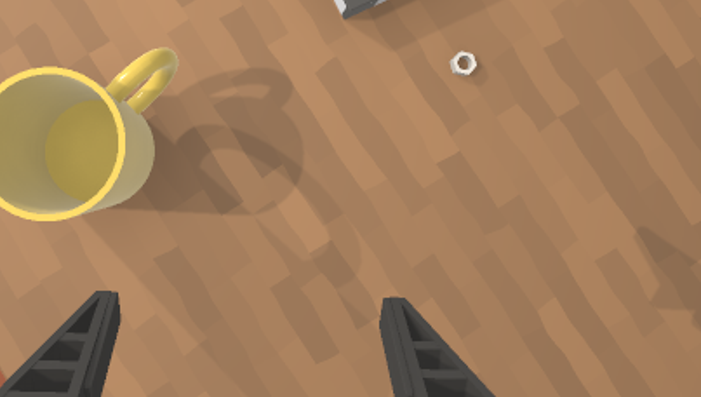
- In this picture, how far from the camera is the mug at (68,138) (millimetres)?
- The camera is 353 millimetres from the mug at (68,138).
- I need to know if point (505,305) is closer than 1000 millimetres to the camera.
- yes
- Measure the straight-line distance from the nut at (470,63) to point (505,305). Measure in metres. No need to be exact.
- That's roughly 0.15 metres.
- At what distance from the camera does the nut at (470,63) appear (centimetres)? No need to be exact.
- I'd estimate 40 centimetres.
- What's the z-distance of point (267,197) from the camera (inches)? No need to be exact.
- I'd estimate 15 inches.
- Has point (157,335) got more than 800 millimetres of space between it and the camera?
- no
